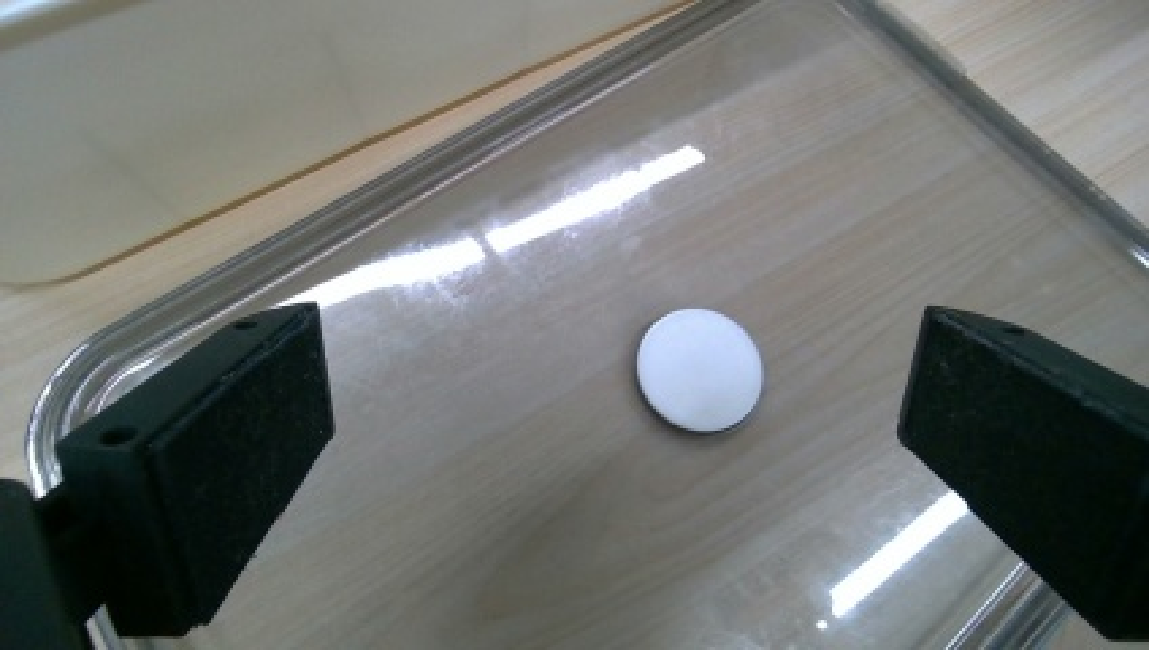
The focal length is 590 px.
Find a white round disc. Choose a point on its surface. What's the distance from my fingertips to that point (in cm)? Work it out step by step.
Where the fingertips would meet: at (626, 335), depth ≈ 11.2 cm
White round disc: at (700, 358), depth ≈ 16.4 cm
Ahead = object depth − fingertip depth = 16.4 − 11.2 = 5.2 cm
Right of the fingertips ≈ 2.5 cm
Down from the fingertips ≈ 0.7 cm
Distance = √(ahead² + right² + down²) = √(5.2² + 2.5² + 0.7²) = 5.8 cm
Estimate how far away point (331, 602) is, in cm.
14.3
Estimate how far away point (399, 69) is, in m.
0.17
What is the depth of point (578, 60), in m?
0.20
